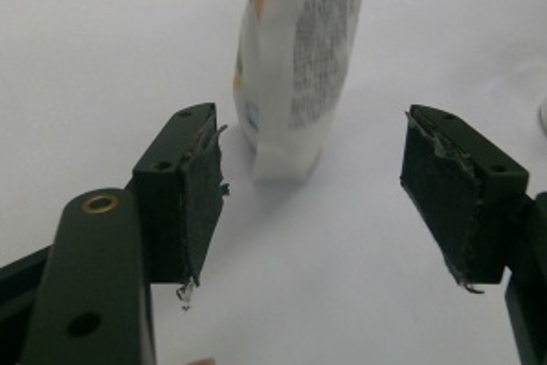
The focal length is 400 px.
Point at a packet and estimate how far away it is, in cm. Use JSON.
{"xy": [301, 15], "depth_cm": 13.7}
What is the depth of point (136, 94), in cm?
24.2
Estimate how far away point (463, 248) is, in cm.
8.3
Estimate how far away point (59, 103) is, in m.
0.228
